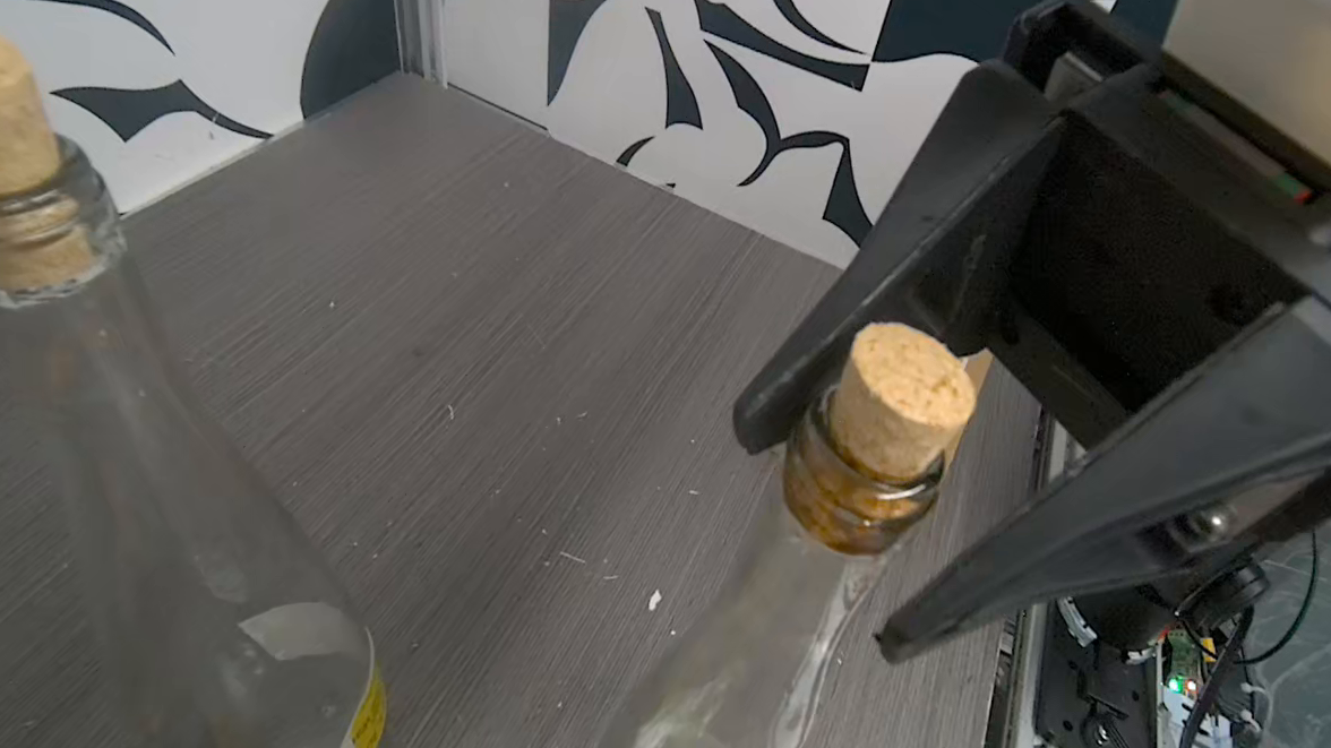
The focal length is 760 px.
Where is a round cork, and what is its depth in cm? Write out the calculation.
Location: (904, 398)
Edge pixels: (857, 465), (936, 341)
Size in pixels = √((936 − 857)² + (465 − 341)²) = 147 px
True size ≈ 2.5 cm
Depth = focal length × true size / size in pixels = 760 × 2.5 / 147 = 12.9 cm
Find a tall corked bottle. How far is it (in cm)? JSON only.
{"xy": [233, 634], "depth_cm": 22.0}
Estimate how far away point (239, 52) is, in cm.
64.8
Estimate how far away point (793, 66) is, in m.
0.703
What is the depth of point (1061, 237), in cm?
15.4
